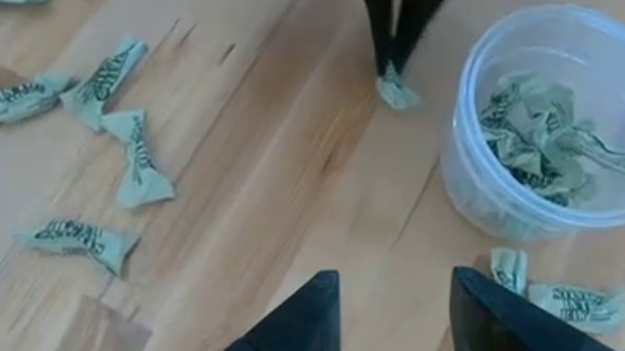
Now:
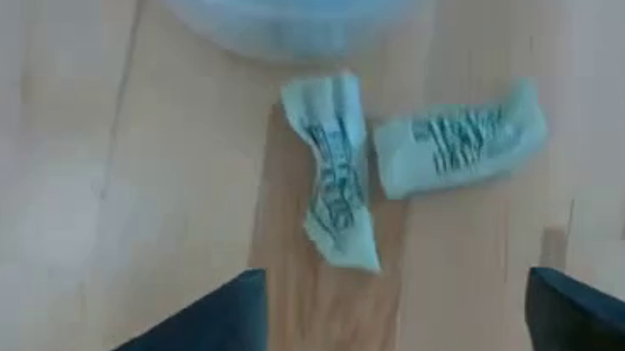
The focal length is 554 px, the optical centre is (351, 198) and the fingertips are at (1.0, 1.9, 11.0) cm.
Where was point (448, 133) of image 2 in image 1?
[571, 300]
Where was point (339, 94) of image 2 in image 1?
[517, 261]
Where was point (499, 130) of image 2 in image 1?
[599, 309]
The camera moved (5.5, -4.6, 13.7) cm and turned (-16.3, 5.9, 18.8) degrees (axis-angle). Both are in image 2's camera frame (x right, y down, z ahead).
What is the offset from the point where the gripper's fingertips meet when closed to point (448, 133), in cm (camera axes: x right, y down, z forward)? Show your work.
In image 1: (571, 300)
Lens distortion: small
Corrected for the turn = (571, 300) rotated by (16.3, -5.9, -18.8) degrees = (504, 78)
Disparity in x = 504 − 448 = 56 px
Pixels from centre = 504 − 351 = 153 px
Depth = (focal length × move right − pixels from centre × move ahead) / disparity = (554 × 5.5 − 153 × 13.7) / 56 = (3047 − 2096.1) / 56 = 950.9 / 56 = 17.0 cm
Right of the camera = (x − centre x) × depth / focal length = (448 − 351) × 17.0 / 554 = 3.0 cm
Down from the camera = (y − centre y) × depth / focal length = (133 − 198) × 17.0 / 554 = -2.0 cm
From the fingertips = (right, down, depth) − fingertips = (3.0, -2.0, 17.0) − (1.0, 1.9, 11.0) = (2.0, -3.9, 6.0) cm
Between the fingers? no
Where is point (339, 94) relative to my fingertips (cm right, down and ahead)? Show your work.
In image 1: (517, 261)
Lens distortion: small
Corrected for the turn = (517, 261) rotated by (16.3, -5.9, -18.8) degrees = (445, 57)
Disparity in x = 445 − 339 = 106 px
Pixels from centre = 445 − 351 = 94 px
Depth = (focal length × move right − pixels from centre × move ahead) / disparity = (554 × 5.5 − 94 × 13.7) / 106 = (3047 − 1287.8) / 106 = 1759.2 / 106 = 16.6 cm
Right of the camera = (x − centre x) × depth / focal length = (339 − 351) × 16.6 / 554 = -0.4 cm
Down from the camera = (y − centre y) × depth / focal length = (94 − 198) × 16.6 / 554 = -3.1 cm
From the fingertips = (right, down, depth) − fingertips = (-0.4, -3.1, 16.6) − (1.0, 1.9, 11.0) = (-1.4, -5.0, 5.6) cm
Between the fingers? no
